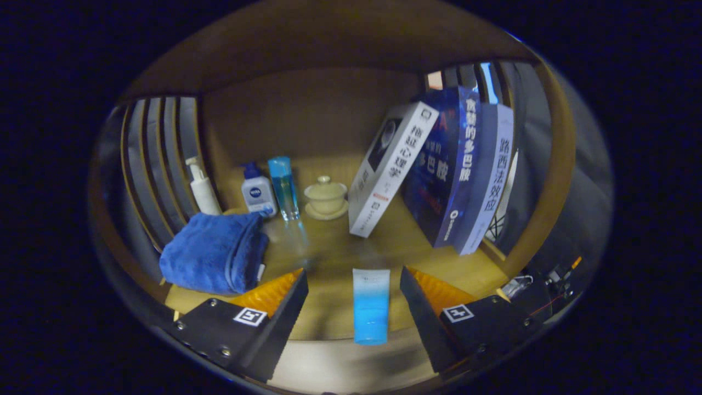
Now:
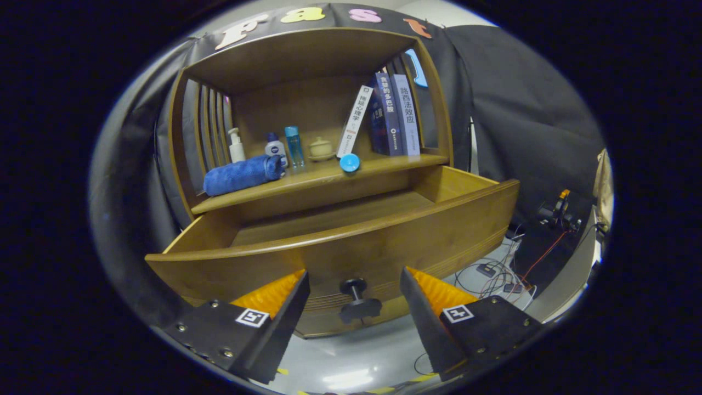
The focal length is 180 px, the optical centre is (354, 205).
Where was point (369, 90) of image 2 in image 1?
[432, 115]
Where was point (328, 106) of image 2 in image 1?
[347, 118]
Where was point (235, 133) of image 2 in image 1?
[196, 164]
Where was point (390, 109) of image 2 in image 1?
[465, 176]
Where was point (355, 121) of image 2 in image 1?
[391, 179]
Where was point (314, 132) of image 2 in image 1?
[318, 159]
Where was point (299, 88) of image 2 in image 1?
[301, 81]
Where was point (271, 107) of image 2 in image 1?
[254, 113]
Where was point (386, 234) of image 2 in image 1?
moved
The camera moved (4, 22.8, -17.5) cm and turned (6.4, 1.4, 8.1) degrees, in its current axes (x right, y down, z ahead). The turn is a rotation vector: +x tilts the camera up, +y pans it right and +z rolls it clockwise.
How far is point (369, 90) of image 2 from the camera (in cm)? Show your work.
Same point in image 1: (432, 115)
Lens distortion: too large to triangulate
Estimated depth ≈ 39.0 cm
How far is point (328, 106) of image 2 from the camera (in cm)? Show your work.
Same point in image 1: (347, 118)
Lens distortion: too large to triangulate
Estimated depth ≈ 53.5 cm
